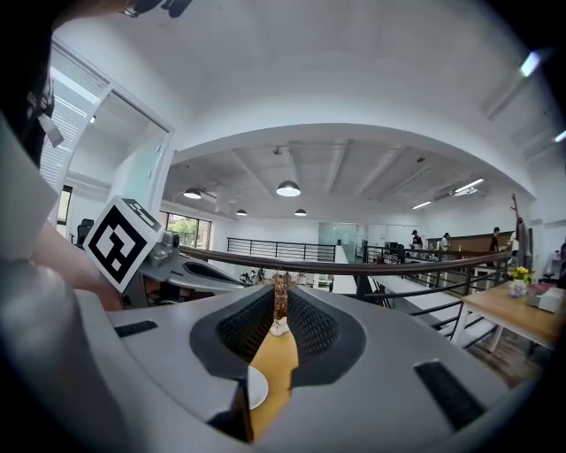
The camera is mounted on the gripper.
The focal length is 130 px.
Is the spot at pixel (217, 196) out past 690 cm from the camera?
nope
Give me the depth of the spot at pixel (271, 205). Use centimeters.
approximately 648.7 cm
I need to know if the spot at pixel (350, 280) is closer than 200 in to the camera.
yep
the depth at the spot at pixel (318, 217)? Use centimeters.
approximately 621.6 cm
